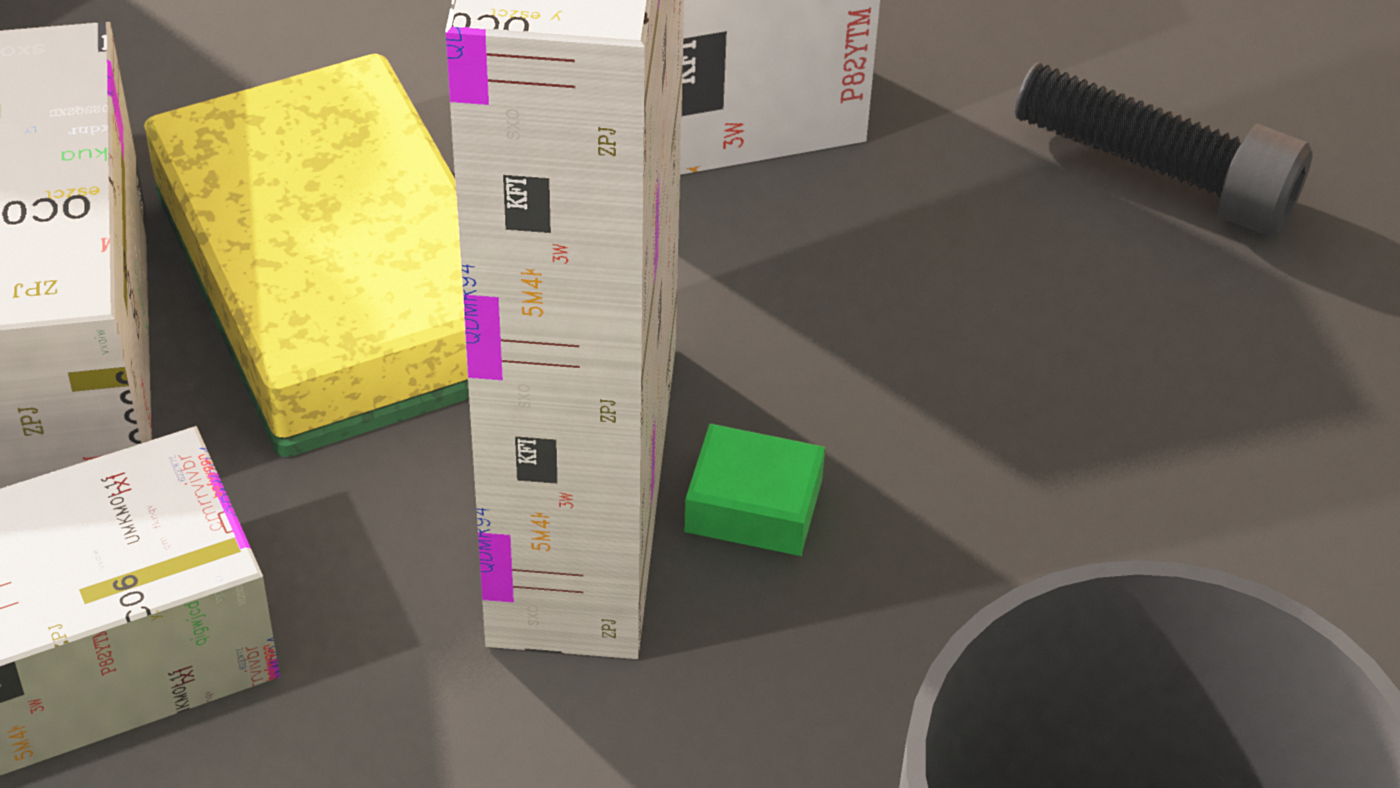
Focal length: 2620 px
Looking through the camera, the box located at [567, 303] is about 0.478 metres away.
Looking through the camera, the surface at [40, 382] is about 0.553 metres away.
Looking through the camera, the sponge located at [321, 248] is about 0.603 metres away.
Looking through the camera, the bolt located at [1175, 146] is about 0.645 metres away.
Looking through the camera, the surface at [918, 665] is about 0.563 metres away.
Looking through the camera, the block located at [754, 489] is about 0.575 metres away.
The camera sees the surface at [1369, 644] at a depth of 0.569 metres.
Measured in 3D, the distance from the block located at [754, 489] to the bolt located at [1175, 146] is 0.151 metres.
